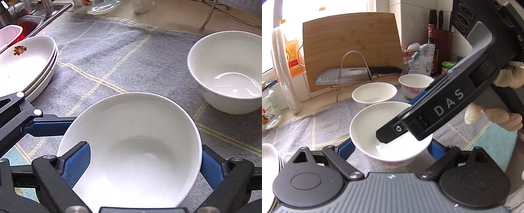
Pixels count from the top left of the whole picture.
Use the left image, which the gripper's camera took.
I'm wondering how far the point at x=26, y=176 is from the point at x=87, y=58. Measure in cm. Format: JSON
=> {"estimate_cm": 30.4}
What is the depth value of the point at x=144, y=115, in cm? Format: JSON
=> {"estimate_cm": 16.3}
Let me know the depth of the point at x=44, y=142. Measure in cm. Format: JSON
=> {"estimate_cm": 28.8}
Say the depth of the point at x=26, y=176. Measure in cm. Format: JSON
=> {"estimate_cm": 8.4}
